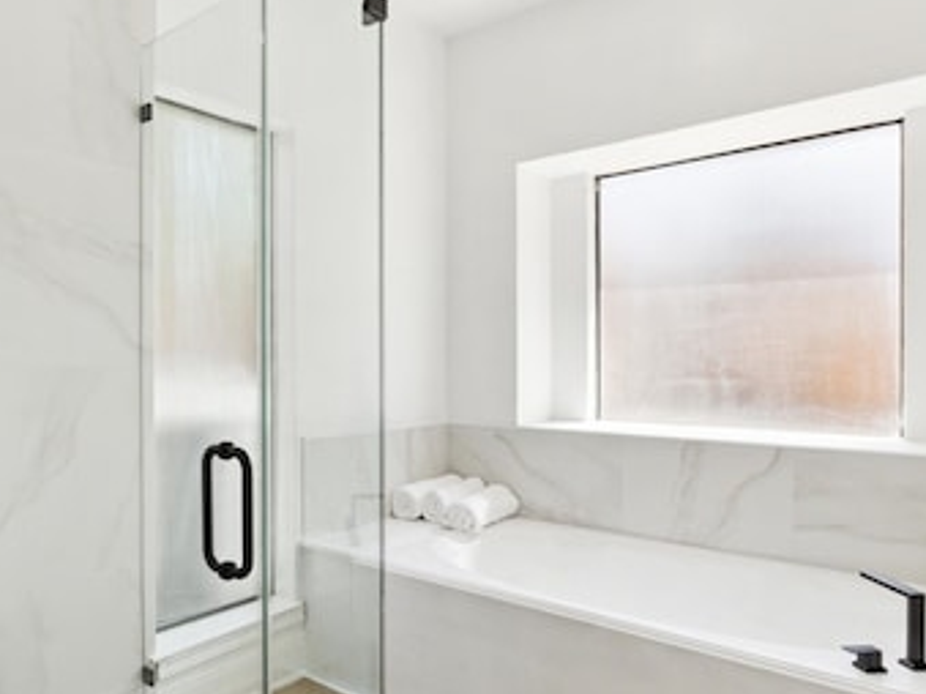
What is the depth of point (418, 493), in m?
2.832
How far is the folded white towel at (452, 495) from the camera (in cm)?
279.5
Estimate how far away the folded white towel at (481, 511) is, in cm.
273.3
